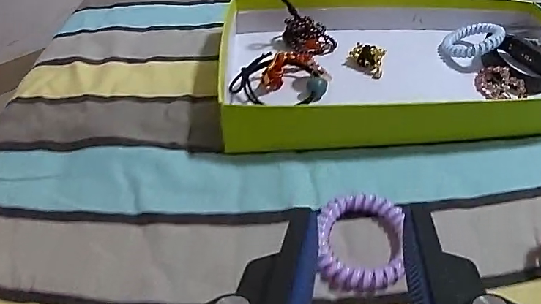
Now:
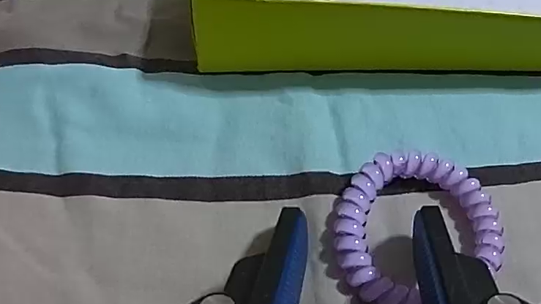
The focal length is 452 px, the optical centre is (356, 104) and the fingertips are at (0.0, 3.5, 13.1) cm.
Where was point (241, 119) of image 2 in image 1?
[253, 180]
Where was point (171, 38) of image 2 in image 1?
[205, 132]
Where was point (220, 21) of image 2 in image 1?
[238, 121]
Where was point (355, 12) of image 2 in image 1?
[325, 111]
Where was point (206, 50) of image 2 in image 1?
[229, 139]
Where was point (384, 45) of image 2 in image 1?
[342, 131]
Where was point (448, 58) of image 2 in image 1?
[386, 136]
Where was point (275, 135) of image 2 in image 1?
[274, 189]
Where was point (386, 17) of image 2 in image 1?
[347, 112]
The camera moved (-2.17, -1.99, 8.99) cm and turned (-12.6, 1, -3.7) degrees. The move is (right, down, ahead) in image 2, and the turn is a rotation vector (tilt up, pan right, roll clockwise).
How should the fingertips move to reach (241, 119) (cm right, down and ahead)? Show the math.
Match in image 1: (253, 180)
Lens distortion: too large to triangulate
Depth ~ 14.8 cm
Right of the camera = (x - centre x) * depth / focal length = (241 - 356) * 14.8 / 452 = -3.8 cm
Down from the camera = (y - centre y) * depth / focal length = (119 - 104) * 14.8 / 452 = 0.5 cm
From the fingertips = (right, down, depth) - fingertips = (-3.8, 0.5, 14.8) - (0.0, 3.5, 13.1) = (-3.8, -3.0, 1.7) cm
Would the fingertips close on that exact spot? no
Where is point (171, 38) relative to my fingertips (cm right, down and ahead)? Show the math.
Match in image 1: (205, 132)
Lens distortion: too large to triangulate
Depth ~ 16.5 cm
Right of the camera ~ -7.2 cm
Down from the camera ~ -2.6 cm
From the fingertips = (right, down, depth) - fingertips = (-7.2, -2.6, 16.5) - (0.0, 3.5, 13.1) = (-7.2, -6.1, 3.4) cm
Would the fingertips close on that exact spot? no
